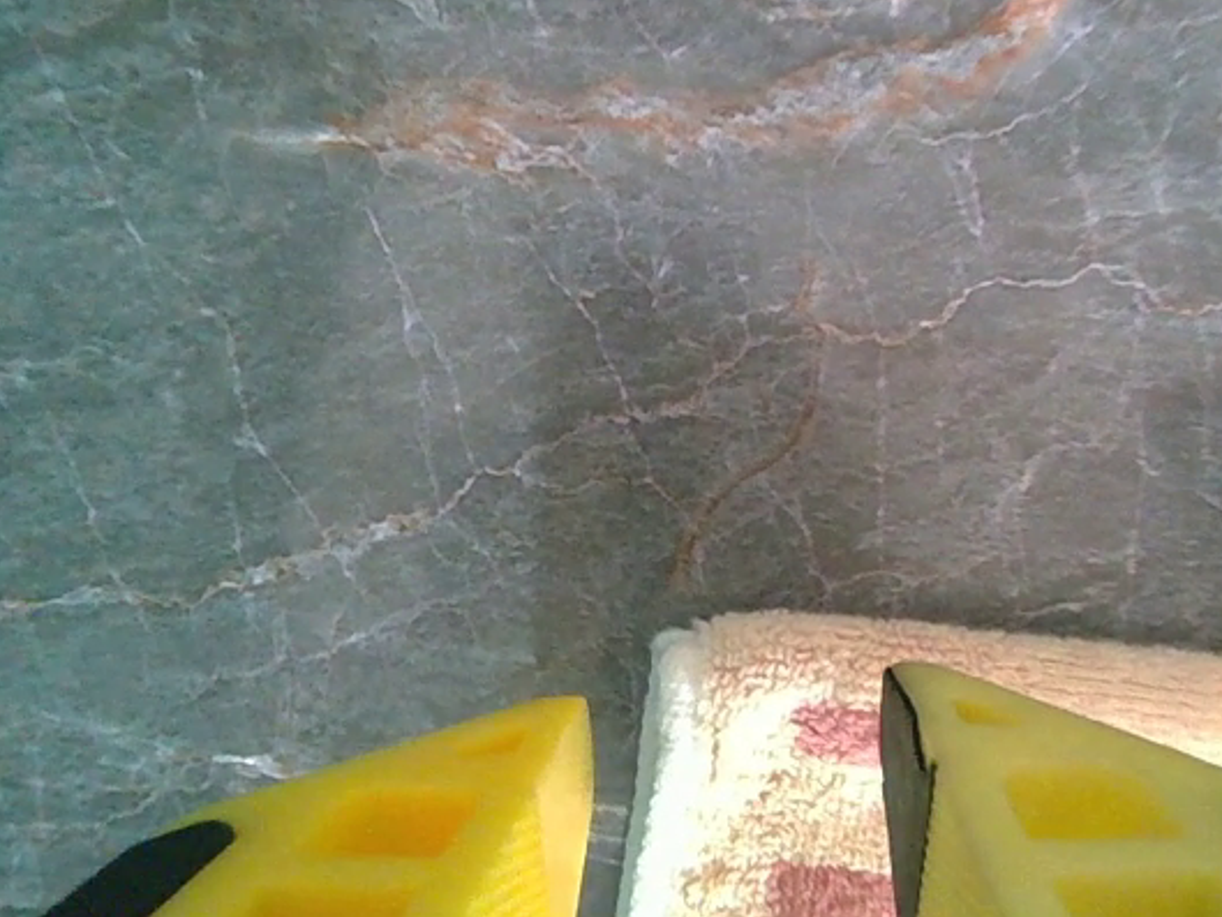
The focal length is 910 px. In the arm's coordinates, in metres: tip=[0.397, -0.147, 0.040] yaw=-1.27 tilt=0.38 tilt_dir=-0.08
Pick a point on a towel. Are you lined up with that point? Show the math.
Towel: pixel (758, 814)
Where the gripper would land: (710, 633)
Error right in the image ≈ 0.006 m
Error up in the image ≈ -0.025 m
Image right, in the arm's axes = (cos(yaw), sin(yaw)) = (cos(-1.27), sin(-1.27)) = (0.296, -0.955)
Image up, in the arm's axes = (-sin(yaw), cos(yaw)) = (0.955, 0.296)
Move = error right × image right + error up × image up = 0.006 × (0.296, -0.955) + (-0.025) × (0.955, 0.296) = (-0.022, -0.013) m
Target = tip + move = (0.397, -0.147) + (-0.022, -0.013) = (0.375, -0.160) m
Length of the move = √((-0.022)² + (-0.013)²) = 0.026 m
Lined up (within 0.02 m)? 0.026 ≥ 0.02, so no
